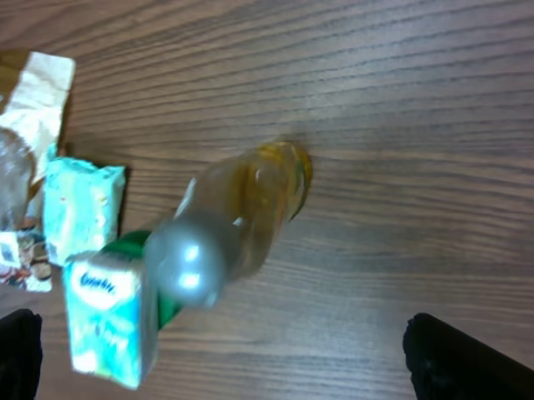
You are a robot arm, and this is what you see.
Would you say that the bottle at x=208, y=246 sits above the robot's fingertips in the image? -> yes
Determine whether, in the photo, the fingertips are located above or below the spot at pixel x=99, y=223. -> below
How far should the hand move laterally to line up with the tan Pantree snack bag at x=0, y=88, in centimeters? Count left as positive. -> +20.4
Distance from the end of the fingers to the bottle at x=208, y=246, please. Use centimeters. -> 3.2
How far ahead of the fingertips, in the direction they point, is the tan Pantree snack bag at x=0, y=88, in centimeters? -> 24.8
